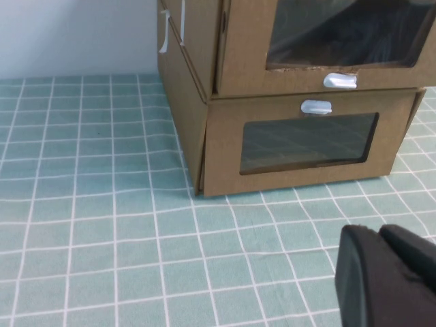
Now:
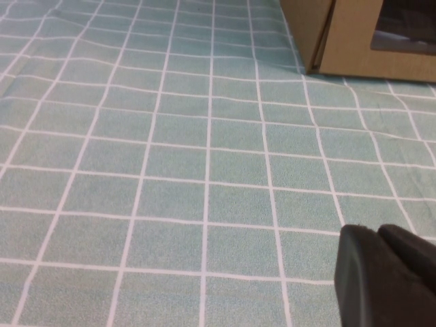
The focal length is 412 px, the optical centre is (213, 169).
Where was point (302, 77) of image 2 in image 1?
[191, 202]
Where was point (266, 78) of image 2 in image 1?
[162, 208]
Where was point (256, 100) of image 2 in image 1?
[154, 236]
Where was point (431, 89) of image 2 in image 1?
[294, 191]
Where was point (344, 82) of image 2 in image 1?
[226, 198]
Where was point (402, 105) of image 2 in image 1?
[271, 217]
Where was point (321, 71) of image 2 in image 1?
[205, 196]
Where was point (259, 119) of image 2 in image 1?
[157, 260]
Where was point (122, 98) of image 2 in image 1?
[38, 262]
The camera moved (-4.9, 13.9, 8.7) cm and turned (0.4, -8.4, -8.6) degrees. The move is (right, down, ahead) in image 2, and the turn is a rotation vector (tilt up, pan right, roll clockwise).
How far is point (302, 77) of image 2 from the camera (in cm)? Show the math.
Same point in image 1: (191, 202)
Lens distortion: small
Corrected for the turn = (191, 202) rotated by (-0.4, 8.4, 8.6) degrees = (246, 206)
Parallax in y = 206 - 77 = 129 px
Pixels from centre = 206 - 169 = 37 px
Depth = (focal length * move down - pixels from centre * move ahead) / parallax = (412 * 13.9 - 37 * 8.7) / 129 = (5726.8 - 321.9) / 129 = 5404.9 / 129 = 41.9 cm
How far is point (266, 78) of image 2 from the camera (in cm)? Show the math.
Same point in image 1: (162, 208)
Lens distortion: small
Corrected for the turn = (162, 208) rotated by (-0.4, 8.4, 8.6) degrees = (217, 207)
Parallax in y = 207 - 78 = 129 px
Pixels from centre = 207 - 169 = 38 px
Depth = (focal length * move down - pixels from centre * move ahead) / parallax = (412 * 13.9 - 38 * 8.7) / 129 = (5726.8 - 330.6) / 129 = 5396.2 / 129 = 41.8 cm
